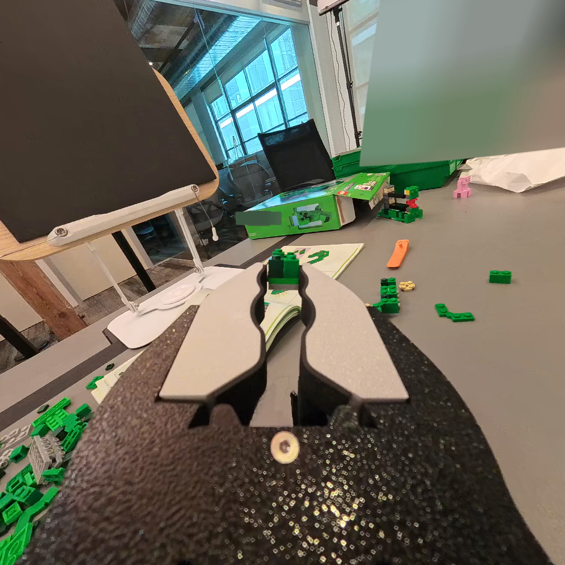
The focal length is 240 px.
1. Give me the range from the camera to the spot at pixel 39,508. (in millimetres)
166 mm.
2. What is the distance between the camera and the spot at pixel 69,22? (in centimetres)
33.4 cm.
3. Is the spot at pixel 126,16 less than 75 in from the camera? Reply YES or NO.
NO.
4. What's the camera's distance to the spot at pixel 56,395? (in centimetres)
28.7 cm.
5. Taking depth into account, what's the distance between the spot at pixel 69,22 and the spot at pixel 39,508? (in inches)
22.3 in.
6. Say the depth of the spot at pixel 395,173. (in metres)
0.607 m.
